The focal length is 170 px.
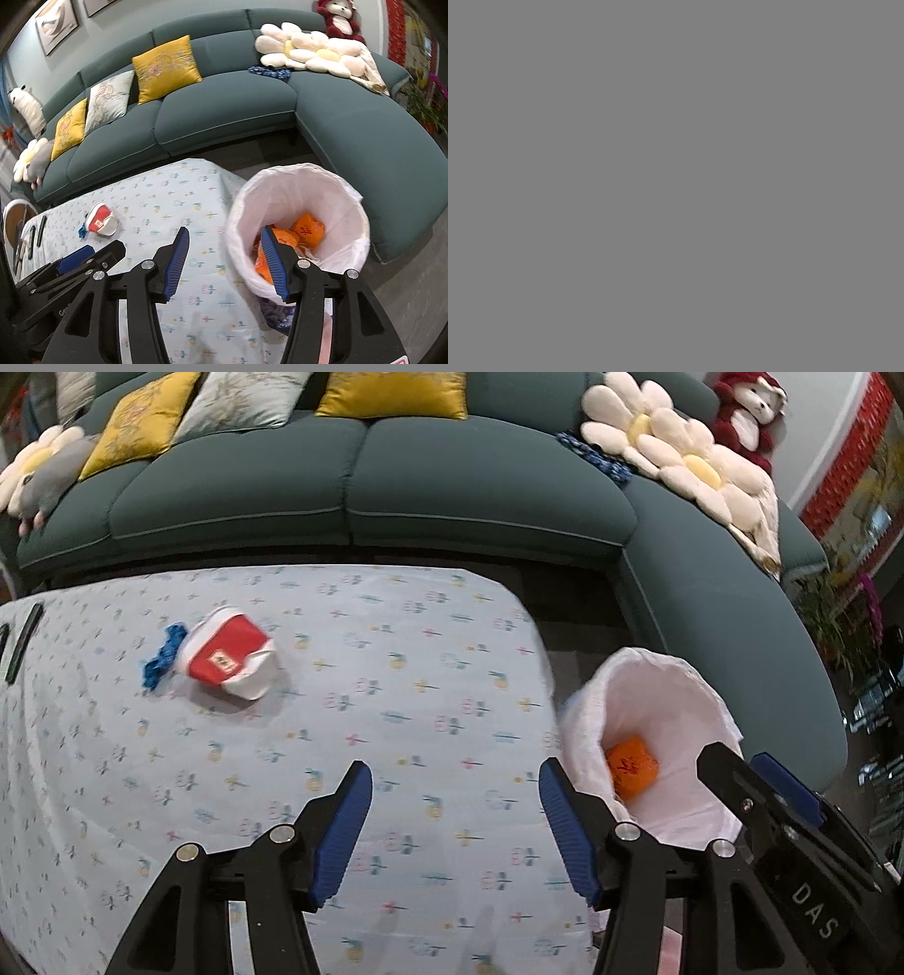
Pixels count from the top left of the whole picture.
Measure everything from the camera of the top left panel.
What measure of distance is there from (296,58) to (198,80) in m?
0.659

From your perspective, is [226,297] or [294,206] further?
[294,206]

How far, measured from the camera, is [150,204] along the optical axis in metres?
0.379

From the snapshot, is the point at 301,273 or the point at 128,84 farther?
the point at 128,84

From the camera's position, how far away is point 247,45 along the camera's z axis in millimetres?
909

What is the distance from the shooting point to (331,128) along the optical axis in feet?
1.688

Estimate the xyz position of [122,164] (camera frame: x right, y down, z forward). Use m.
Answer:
(-0.543, -0.128, 0.801)

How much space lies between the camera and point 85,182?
0.820 meters

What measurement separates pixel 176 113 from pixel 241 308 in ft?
2.611

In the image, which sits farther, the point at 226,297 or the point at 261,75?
the point at 261,75

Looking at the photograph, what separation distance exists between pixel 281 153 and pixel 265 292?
3.049 feet

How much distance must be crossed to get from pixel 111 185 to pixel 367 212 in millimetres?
767

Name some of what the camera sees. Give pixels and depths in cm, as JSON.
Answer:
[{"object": "teal corner sofa", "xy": [224, 112], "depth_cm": 72.2}, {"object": "white bag", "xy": [303, 196], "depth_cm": 38.0}]

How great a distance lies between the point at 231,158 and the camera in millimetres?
1058

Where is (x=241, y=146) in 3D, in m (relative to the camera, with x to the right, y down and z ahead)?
(0.107, -0.269, 1.099)

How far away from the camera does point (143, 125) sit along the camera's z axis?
2.525ft

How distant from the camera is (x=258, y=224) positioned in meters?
0.419

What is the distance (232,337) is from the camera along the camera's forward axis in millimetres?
192
